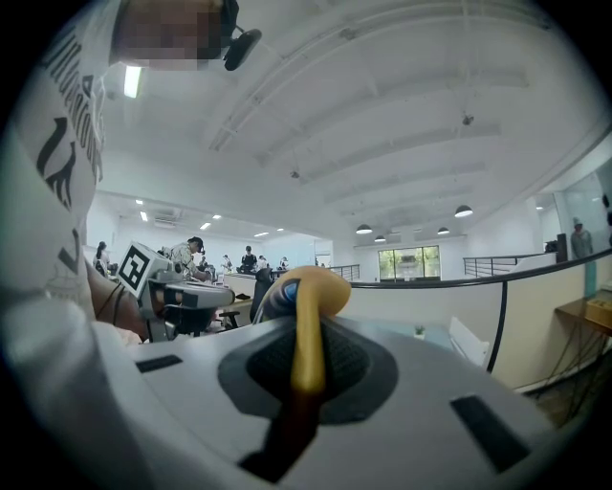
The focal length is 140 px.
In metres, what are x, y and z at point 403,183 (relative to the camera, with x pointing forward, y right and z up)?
(3.954, 2.945, 1.889)

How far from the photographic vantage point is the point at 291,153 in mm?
3050

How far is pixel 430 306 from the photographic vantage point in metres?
0.755

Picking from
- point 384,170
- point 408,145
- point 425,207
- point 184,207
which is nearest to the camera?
point 184,207

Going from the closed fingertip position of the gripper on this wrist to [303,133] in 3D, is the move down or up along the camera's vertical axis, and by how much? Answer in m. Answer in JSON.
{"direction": "up", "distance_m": 2.250}

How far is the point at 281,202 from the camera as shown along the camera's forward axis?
3.957 meters

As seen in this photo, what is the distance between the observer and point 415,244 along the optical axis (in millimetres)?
5918

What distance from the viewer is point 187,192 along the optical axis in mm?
2114

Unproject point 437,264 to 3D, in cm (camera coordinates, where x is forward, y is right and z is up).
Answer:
(523.6, 573.1, -101.6)

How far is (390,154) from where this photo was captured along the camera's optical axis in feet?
9.996

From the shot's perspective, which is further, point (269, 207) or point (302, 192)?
point (302, 192)

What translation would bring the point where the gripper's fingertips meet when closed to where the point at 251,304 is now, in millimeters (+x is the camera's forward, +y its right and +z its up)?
(1527, -742, -729)

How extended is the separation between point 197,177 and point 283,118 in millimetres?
1992

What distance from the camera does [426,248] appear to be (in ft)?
18.494

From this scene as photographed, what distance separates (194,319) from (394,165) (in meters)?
4.783

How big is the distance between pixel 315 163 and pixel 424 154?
2.951 meters

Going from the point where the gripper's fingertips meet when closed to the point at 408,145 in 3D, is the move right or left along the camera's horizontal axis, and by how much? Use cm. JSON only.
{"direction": "right", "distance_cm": 229.3}

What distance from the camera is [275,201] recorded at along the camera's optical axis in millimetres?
3802

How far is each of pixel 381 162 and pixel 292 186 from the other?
2671mm

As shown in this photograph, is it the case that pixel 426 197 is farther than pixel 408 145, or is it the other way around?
pixel 426 197

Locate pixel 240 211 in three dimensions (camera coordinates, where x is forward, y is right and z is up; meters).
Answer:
(3.030, -1.602, 0.710)

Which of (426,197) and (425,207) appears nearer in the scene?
(426,197)

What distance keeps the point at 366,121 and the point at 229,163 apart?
10.003ft

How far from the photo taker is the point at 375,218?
6.728 m

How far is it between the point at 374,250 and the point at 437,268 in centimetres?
315.8

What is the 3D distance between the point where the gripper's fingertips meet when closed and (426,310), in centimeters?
111.2

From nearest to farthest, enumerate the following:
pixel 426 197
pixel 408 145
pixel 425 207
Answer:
pixel 408 145
pixel 426 197
pixel 425 207
